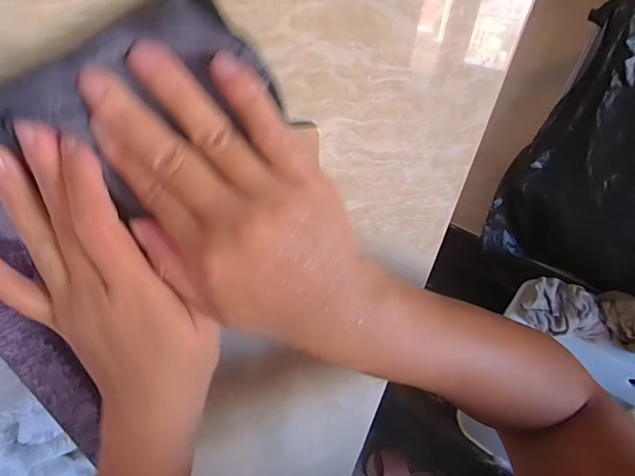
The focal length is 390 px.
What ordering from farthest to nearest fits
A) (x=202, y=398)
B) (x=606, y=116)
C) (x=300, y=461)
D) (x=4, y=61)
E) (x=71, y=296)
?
1. (x=300, y=461)
2. (x=606, y=116)
3. (x=202, y=398)
4. (x=71, y=296)
5. (x=4, y=61)

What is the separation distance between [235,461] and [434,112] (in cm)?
129.0

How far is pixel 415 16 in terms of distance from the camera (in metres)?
0.183

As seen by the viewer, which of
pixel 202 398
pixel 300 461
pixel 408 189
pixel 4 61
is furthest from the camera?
pixel 300 461

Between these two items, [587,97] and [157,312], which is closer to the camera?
[157,312]

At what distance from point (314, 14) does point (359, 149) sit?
7.6 centimetres

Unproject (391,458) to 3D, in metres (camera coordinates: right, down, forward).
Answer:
(0.243, 0.722, 1.270)

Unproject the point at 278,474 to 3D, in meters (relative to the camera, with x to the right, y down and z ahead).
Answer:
(-0.121, 0.738, 1.207)

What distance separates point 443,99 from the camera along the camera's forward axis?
217 millimetres

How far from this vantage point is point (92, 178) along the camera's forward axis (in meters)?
0.169

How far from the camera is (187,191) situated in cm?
16.5

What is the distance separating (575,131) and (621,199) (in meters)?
0.162

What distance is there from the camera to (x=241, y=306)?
175 millimetres

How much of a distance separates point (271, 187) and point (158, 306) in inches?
3.08

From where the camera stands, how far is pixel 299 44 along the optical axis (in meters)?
0.180

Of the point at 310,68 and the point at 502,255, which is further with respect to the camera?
the point at 502,255

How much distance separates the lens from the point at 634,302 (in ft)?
2.573

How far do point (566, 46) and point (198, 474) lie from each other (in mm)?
1397

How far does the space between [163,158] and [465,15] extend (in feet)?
0.521

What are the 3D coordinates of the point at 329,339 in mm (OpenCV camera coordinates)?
(6, 49, 186)

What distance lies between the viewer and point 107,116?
163 mm

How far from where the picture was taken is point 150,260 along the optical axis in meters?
0.183

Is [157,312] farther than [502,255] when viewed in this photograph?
No
